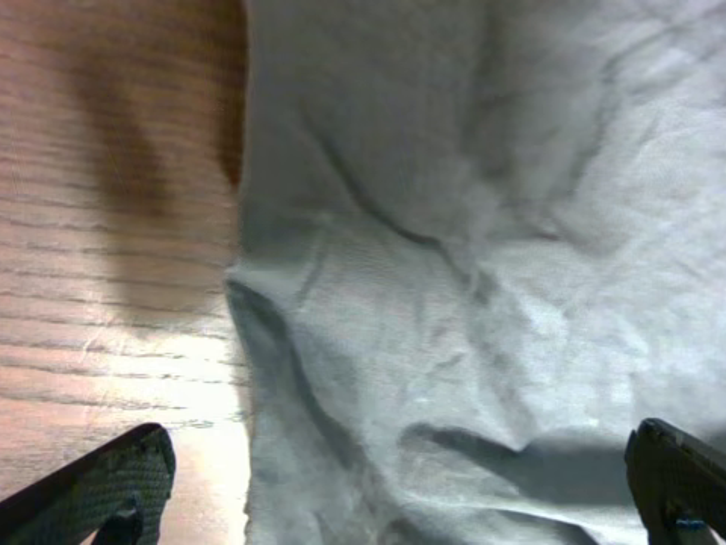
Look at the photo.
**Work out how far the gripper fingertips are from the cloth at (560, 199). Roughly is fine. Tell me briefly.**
Estimated at 11 centimetres.

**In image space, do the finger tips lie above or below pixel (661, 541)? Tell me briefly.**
In the photo, the finger tips are above pixel (661, 541).

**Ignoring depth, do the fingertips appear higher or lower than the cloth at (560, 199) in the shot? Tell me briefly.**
The fingertips are lower in the shot.

